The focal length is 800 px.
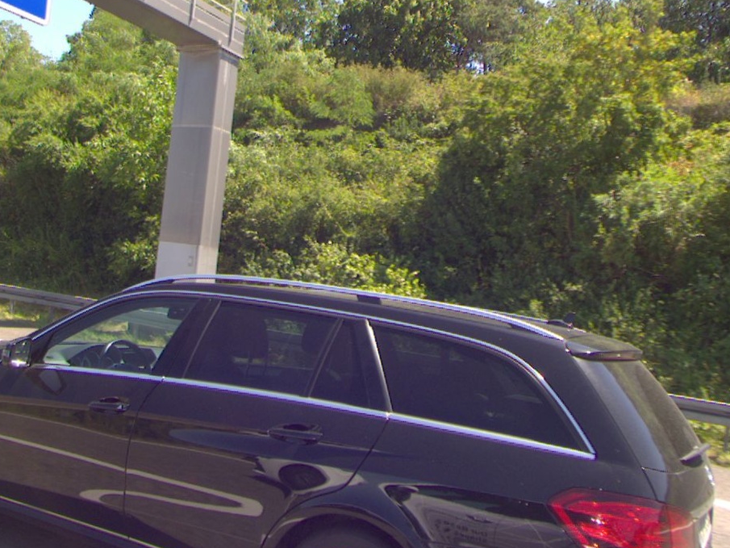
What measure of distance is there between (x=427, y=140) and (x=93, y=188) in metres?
9.99

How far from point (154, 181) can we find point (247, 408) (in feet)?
58.7

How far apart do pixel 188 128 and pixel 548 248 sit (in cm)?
874

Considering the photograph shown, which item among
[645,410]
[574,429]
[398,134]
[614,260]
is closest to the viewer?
[574,429]

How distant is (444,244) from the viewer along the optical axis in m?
18.7

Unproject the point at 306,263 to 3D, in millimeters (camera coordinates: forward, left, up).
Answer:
(19592, 1474, 253)

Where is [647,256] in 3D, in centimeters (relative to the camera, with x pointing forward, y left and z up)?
(1750, -595, 36)

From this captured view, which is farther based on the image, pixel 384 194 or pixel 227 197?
pixel 227 197

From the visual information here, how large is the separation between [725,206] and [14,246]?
60.6ft

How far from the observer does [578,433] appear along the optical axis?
9.12 ft

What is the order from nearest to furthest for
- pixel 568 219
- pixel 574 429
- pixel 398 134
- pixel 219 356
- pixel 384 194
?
pixel 574 429 < pixel 219 356 < pixel 568 219 < pixel 384 194 < pixel 398 134

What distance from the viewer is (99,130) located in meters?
23.2

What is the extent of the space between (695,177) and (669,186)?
2982 millimetres

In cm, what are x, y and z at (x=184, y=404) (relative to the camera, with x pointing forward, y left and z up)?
(343, 80, -55)

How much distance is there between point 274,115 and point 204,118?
28.9ft

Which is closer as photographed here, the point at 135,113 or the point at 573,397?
the point at 573,397

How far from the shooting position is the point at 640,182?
17333 mm

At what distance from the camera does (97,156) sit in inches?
877

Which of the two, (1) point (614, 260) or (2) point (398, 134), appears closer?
(1) point (614, 260)

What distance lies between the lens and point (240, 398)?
12.4ft

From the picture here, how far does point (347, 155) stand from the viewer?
22.6 m

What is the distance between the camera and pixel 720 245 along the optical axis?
16928 mm

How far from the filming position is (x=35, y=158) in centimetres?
2393
